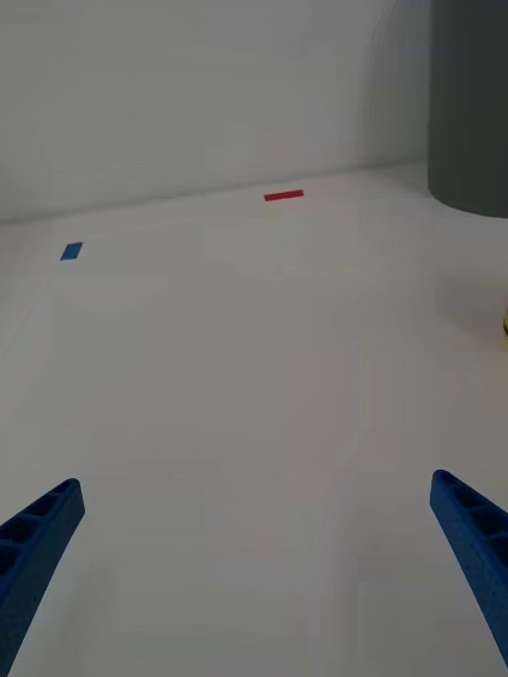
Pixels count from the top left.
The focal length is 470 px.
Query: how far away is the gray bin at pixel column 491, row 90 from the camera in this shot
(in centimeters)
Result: 39.1
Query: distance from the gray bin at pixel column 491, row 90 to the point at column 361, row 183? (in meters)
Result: 0.182
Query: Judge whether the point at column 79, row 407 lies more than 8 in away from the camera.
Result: Yes.
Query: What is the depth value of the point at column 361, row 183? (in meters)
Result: 0.557
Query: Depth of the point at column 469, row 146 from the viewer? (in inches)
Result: 17.0
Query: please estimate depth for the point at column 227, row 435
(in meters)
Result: 0.288
